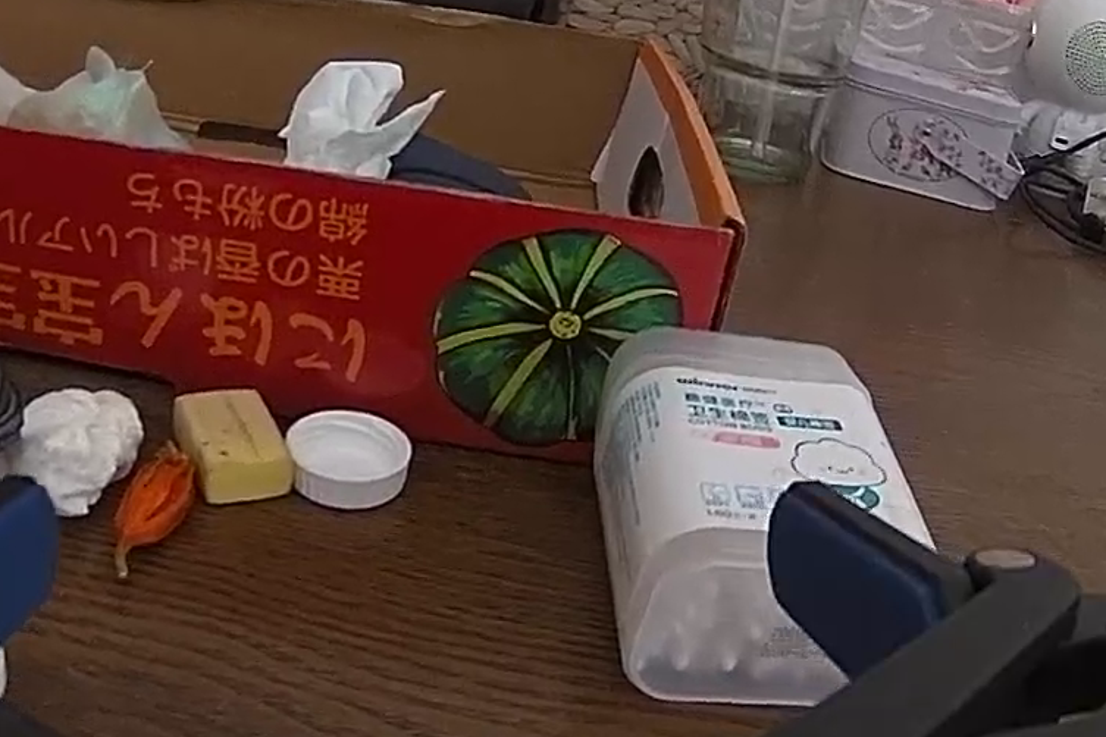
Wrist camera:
**Tracing a straight line with your finger from the white tissue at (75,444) toward the white cap at (353,457), do you move right or left?**
Right.

**What sign is the white tissue's horizontal offset from centre if rightward counts as positive, positive or negative?**
Negative.

